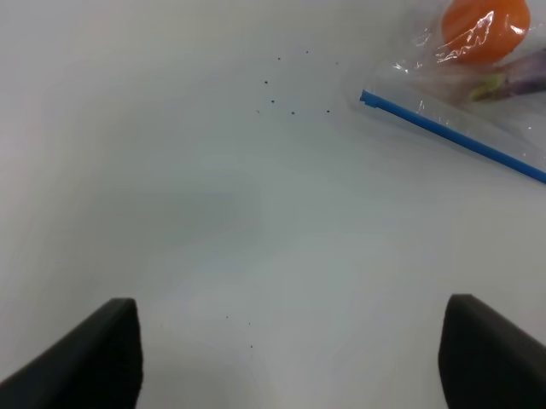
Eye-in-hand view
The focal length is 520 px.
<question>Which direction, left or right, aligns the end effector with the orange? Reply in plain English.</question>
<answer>To grasp the orange, the jaws have to slide right.</answer>
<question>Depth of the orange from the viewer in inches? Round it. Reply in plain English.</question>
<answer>The orange is at a depth of 15 inches.</answer>
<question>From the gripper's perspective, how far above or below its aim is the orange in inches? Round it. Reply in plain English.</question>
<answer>In the tool frame, the up-or-down offset from the tool line to the orange is 2 inches up.</answer>
